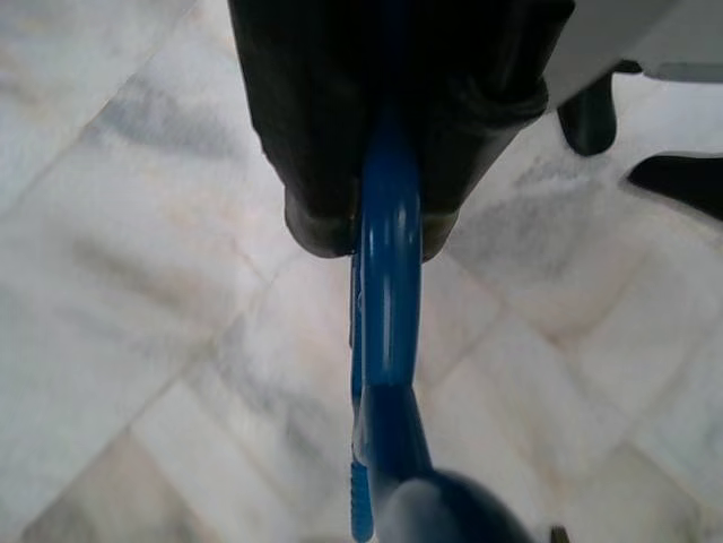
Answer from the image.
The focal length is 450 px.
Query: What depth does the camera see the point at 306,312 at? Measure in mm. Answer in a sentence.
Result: From the lens, the point at 306,312 is about 676 millimetres away.
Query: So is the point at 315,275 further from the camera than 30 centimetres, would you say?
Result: Yep.
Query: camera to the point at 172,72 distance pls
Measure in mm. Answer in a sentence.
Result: Looking through the camera, the point at 172,72 is about 651 millimetres away.
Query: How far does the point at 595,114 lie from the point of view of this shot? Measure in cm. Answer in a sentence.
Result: The point at 595,114 lies at roughly 62.7 centimetres from the camera.
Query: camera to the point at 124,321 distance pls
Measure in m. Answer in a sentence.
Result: The camera sees the point at 124,321 at a depth of 0.689 metres.
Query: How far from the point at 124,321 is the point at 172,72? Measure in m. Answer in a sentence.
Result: In the real scene, the point at 172,72 and the point at 124,321 are separated by 0.377 metres, point to point.
